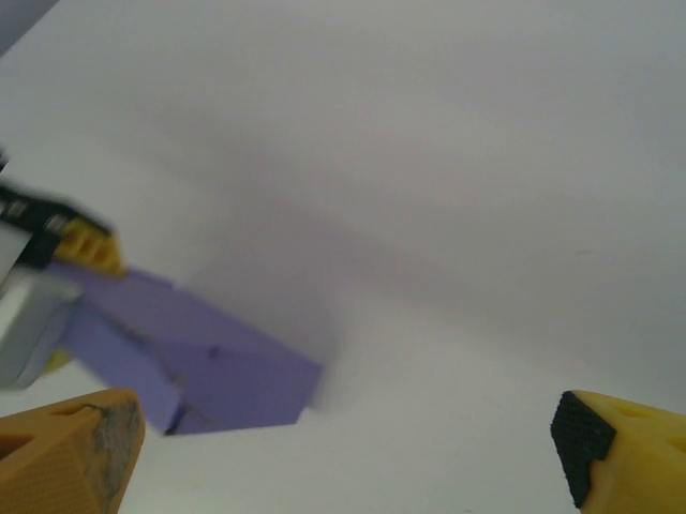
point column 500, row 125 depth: 33.6 cm
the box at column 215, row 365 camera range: 18.0 cm
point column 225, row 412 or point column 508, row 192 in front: point column 225, row 412
